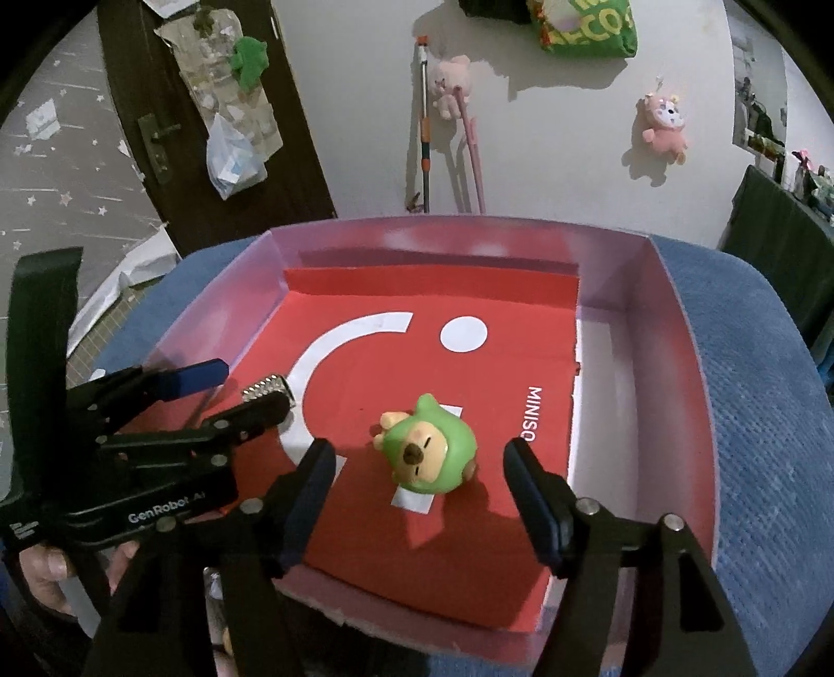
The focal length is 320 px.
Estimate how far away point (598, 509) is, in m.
0.07
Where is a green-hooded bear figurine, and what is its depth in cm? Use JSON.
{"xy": [430, 447], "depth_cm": 13.4}
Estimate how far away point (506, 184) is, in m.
1.07
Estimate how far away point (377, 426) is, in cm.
18.7
